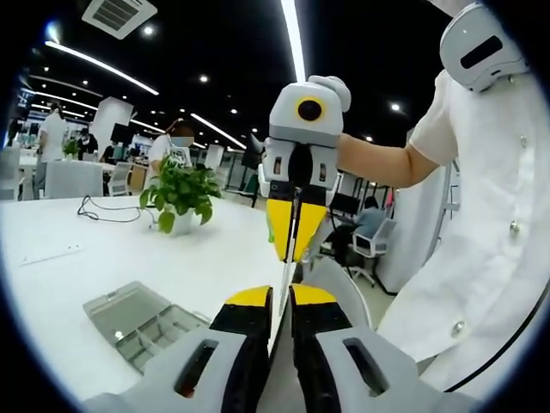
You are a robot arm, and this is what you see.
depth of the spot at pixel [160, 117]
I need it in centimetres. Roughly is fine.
About 417 centimetres.
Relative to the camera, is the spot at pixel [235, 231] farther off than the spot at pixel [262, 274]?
yes
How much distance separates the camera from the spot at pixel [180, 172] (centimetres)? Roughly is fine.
About 64 centimetres.
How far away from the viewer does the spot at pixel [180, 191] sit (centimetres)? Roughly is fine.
Maybe 61 centimetres.
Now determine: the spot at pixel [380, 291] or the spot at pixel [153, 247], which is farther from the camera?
the spot at pixel [380, 291]
